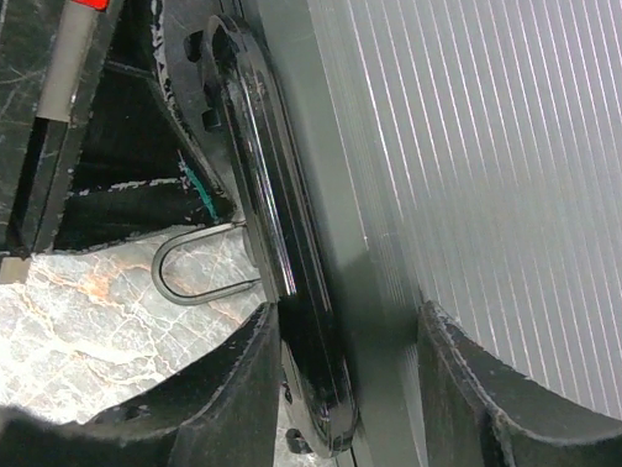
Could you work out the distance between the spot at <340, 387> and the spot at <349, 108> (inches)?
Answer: 3.0 in.
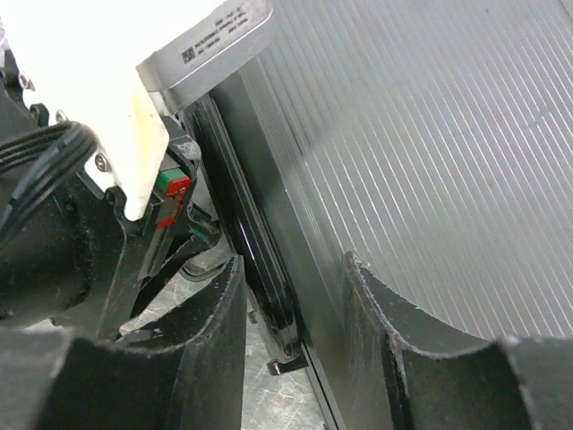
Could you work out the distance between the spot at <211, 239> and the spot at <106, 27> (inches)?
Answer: 5.7 in.
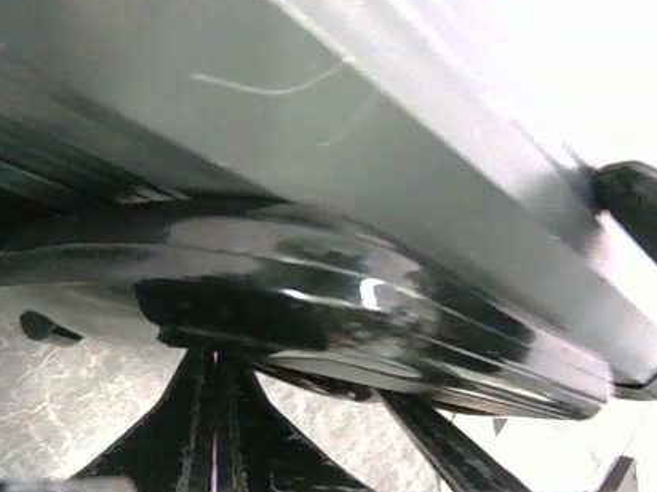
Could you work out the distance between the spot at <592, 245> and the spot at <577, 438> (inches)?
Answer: 15.1 in.
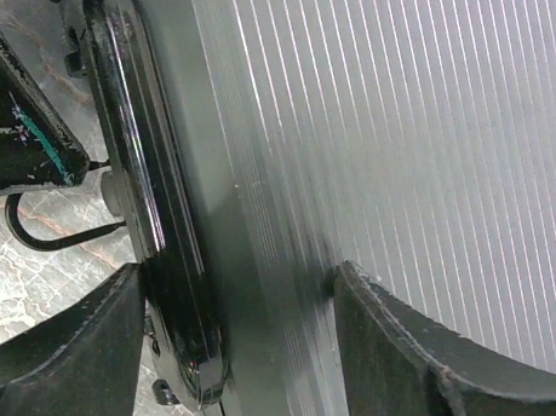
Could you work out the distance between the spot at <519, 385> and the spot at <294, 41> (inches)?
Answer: 4.3 in.
